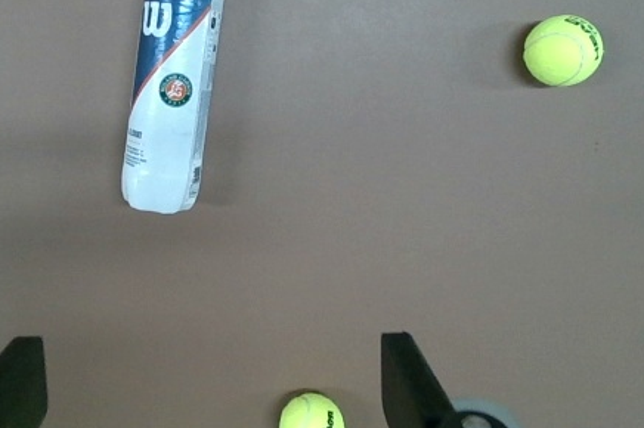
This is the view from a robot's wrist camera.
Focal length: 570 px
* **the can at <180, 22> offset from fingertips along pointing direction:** 357 mm.
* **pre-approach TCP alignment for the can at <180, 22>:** 48 mm to the left and 118 mm up.
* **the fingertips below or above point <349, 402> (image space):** Above.
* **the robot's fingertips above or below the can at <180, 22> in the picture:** Below.
